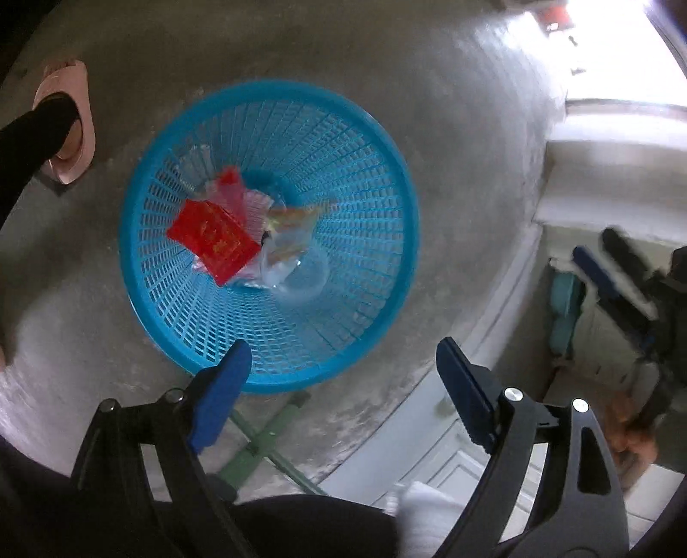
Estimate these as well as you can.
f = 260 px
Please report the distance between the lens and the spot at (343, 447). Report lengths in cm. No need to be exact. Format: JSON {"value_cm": 55}
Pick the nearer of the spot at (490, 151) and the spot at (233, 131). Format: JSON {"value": "spot at (233, 131)"}
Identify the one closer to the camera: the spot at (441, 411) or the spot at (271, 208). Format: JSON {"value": "spot at (271, 208)"}
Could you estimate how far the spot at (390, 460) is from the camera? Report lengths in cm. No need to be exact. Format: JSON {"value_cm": 56}
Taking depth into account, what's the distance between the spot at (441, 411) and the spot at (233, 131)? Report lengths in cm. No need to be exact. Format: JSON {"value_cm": 71}
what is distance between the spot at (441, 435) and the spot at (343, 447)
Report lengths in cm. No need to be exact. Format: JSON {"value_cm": 27}
